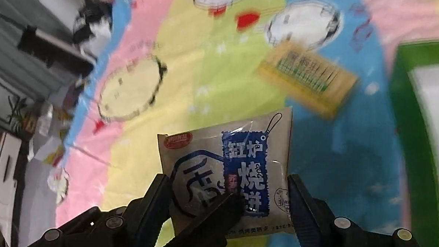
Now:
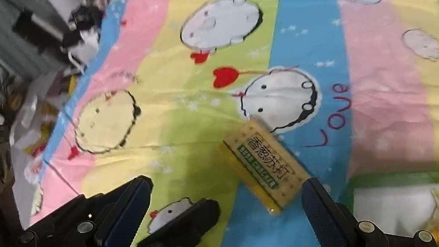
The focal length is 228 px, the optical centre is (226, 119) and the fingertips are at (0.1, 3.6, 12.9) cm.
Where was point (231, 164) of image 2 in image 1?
[274, 79]
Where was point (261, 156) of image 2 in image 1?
[303, 66]
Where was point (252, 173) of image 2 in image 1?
[298, 81]
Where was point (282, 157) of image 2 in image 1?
[322, 63]
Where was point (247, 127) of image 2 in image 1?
[282, 46]
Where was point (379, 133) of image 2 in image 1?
[403, 37]
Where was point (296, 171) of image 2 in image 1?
[340, 72]
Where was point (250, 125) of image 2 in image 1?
[284, 45]
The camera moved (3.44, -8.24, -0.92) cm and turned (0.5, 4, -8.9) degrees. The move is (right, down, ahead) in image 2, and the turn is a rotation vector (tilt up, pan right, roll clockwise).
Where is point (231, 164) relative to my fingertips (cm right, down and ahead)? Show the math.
Same point in image 1: (274, 79)
Lens distortion: small
Corrected for the turn = (274, 79) rotated by (-0.5, -4, 8.9) degrees = (263, 88)
Disparity in y = 88 - 164 = -76 px
Pixels from centre = 88 - 119 = -31 px
Depth = (focal length · move down - pixels from centre · move ahead) / disparity = (228 · (-8.24) - (-31) · (-0.92)) / (-76) = (-1878.72 - 28.52) / (-76) = -1907.24 / (-76) = 25.1 cm
Right of the camera = (x - centre x) · depth / focal length = (231 - 226) · 25.1 / 228 = 0.6 cm
Down from the camera = (y - centre y) · depth / focal length = (164 - 119) · 25.1 / 228 = 5.0 cm
From the fingertips = (right, down, depth) - fingertips = (0.6, 5.0, 25.1) - (0.1, 3.6, 12.9) = (0.5, 1.4, 12.2) cm
Between the fingers? no
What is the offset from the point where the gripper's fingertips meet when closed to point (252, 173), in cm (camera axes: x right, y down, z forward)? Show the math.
Same point in image 1: (298, 81)
Lens distortion: small
Corrected for the turn = (298, 81) rotated by (-0.5, -4, 8.9) degrees = (286, 94)
Disparity in y = 94 - 173 = -79 px
Pixels from centre = 94 - 119 = -25 px
Depth = (focal length · move down - pixels from centre · move ahead) / disparity = (228 · (-8.24) - (-25) · (-0.92)) / (-79) = (-1878.72 - 23) / (-79) = -1901.72 / (-79) = 24.1 cm
Right of the camera = (x - centre x) · depth / focal length = (252 - 226) · 24.1 / 228 = 2.7 cm
Down from the camera = (y - centre y) · depth / focal length = (173 - 119) · 24.1 / 228 = 5.7 cm
From the fingertips = (right, down, depth) - fingertips = (2.7, 5.7, 24.1) - (0.1, 3.6, 12.9) = (2.6, 2.1, 11.2) cm
Between the fingers? no
